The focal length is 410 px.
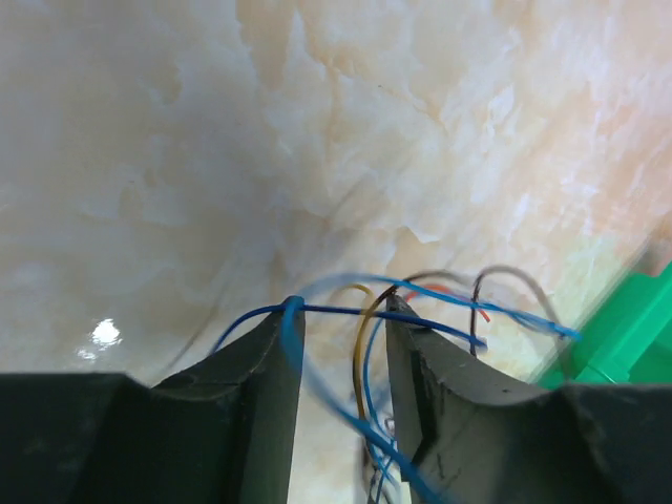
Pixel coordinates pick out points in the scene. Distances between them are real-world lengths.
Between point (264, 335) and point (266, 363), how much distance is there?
1.8cm

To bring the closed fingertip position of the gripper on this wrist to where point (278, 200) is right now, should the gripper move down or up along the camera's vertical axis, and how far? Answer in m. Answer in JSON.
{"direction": "up", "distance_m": 0.037}

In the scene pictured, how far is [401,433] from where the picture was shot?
0.107 metres

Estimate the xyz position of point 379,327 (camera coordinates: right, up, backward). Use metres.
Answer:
(0.018, -0.035, -0.194)

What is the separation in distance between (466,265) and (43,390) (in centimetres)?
20.1

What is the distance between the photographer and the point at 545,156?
0.213 meters

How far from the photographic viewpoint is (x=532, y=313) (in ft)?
0.934

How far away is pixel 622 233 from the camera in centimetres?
31.7

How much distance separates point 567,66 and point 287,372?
191mm

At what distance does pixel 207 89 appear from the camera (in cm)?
10.9

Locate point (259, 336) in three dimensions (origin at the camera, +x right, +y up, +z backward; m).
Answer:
(-0.020, -0.021, -0.103)

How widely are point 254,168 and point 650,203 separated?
0.338 metres

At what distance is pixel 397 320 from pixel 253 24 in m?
0.090

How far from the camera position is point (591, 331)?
0.347m

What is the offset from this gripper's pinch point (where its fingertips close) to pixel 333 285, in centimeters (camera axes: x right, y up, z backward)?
(-0.4, 0.6, -1.7)

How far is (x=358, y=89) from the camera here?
13.5cm

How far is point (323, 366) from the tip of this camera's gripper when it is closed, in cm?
4.7

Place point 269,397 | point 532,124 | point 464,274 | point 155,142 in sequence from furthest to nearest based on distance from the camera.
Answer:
point 464,274, point 532,124, point 155,142, point 269,397

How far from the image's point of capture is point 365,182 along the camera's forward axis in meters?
0.153

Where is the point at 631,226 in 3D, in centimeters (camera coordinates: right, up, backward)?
(23.1, 2.1, -32.2)

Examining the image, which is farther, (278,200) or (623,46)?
(623,46)

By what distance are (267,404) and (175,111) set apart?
0.255 ft

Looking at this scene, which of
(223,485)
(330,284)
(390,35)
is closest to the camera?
(223,485)

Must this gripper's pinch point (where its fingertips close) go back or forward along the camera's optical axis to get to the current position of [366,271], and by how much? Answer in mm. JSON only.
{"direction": "forward", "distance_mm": 24}

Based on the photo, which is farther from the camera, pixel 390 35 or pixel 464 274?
pixel 464 274

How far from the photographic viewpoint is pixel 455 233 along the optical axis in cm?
19.7

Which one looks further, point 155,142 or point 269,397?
point 155,142
